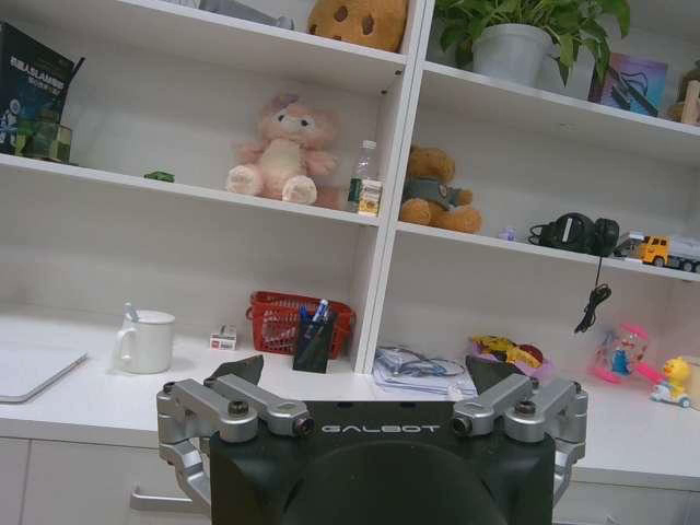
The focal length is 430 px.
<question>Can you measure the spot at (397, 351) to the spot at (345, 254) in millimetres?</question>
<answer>311 mm.</answer>
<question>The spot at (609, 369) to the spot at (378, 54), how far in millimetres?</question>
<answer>1059 mm.</answer>
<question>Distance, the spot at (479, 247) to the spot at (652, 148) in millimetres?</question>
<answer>530 mm.</answer>
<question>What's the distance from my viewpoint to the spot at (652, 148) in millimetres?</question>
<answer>1150 mm.</answer>
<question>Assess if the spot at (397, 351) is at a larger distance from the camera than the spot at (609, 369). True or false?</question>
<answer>False.</answer>
